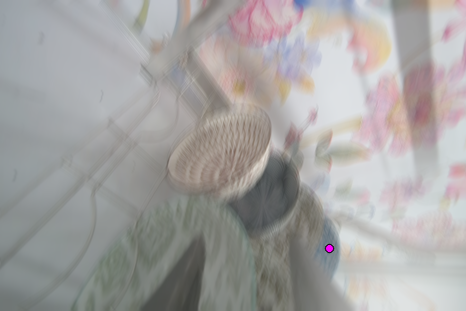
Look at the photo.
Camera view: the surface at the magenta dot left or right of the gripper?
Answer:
Right.
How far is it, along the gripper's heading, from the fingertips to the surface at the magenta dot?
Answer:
11.6 centimeters.
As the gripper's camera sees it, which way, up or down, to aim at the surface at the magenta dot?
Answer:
Down.
